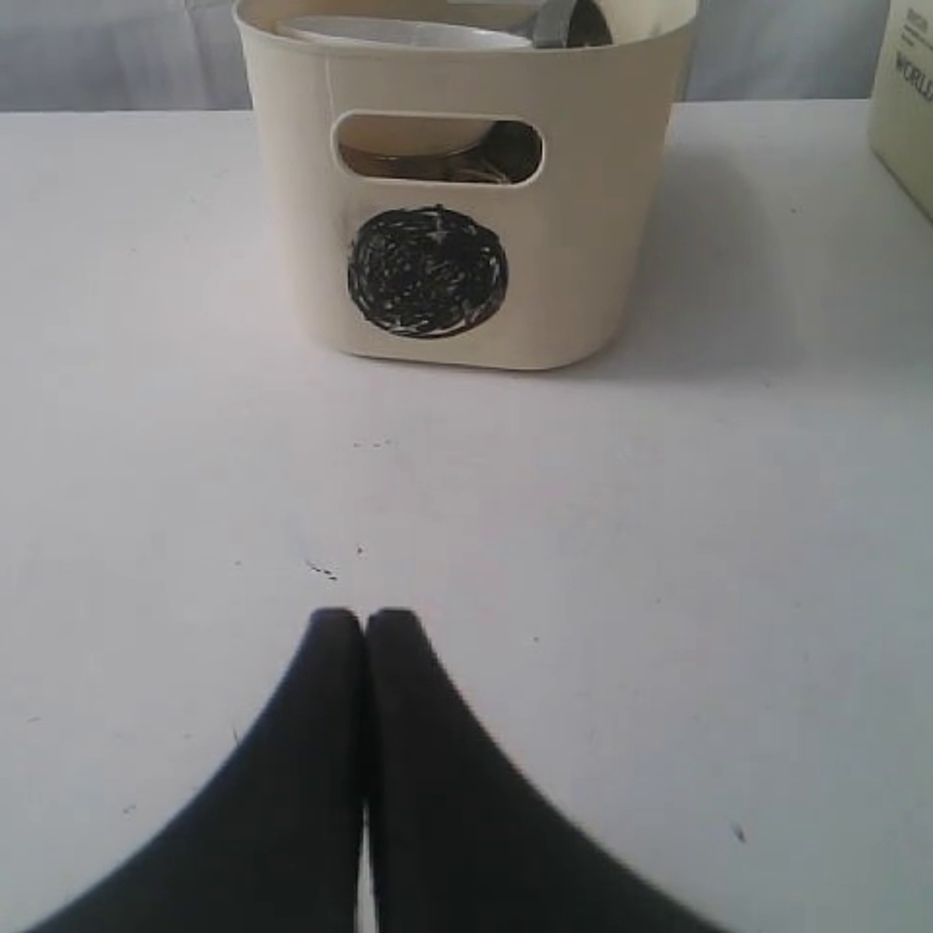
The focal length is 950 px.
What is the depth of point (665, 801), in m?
0.262
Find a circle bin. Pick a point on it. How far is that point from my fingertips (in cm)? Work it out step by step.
Where the fingertips would meet: pixel (364, 678), depth ≈ 12.0 cm
Circle bin: pixel (506, 276), depth ≈ 38.3 cm
Ahead = object depth − fingertip depth = 38.3 − 12.0 = 26.3 cm
Right of the fingertips ≈ 6.1 cm
Down from the fingertips ≈ -9.1 cm
Total distance = √(ahead² + right² + down²) = √(26.3² + 6.1² + (-9.1)²) = 28.5 cm
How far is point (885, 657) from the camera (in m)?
0.295
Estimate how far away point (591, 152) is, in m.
0.345
